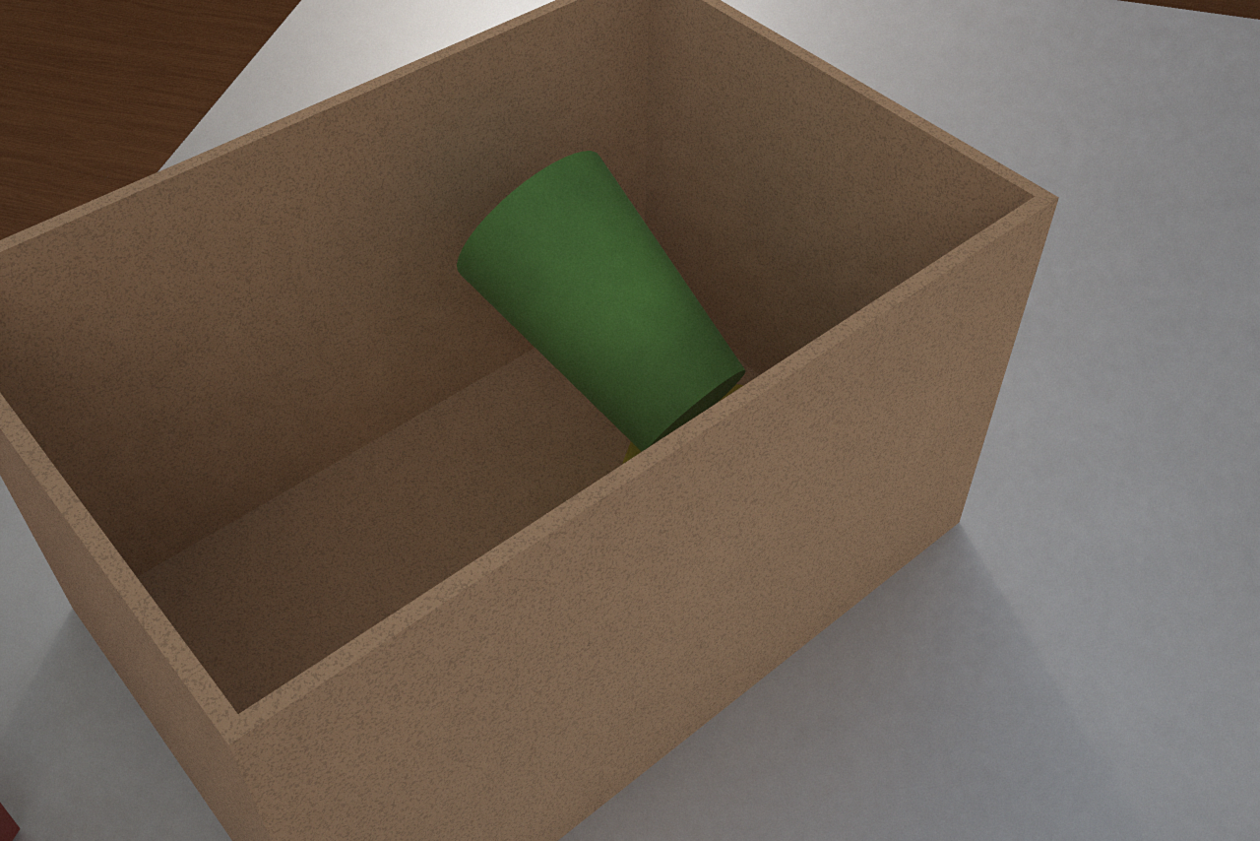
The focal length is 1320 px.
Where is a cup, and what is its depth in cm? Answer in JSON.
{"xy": [600, 298], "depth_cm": 46.2}
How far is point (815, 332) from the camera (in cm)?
55.4
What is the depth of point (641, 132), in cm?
57.6
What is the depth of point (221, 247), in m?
0.460
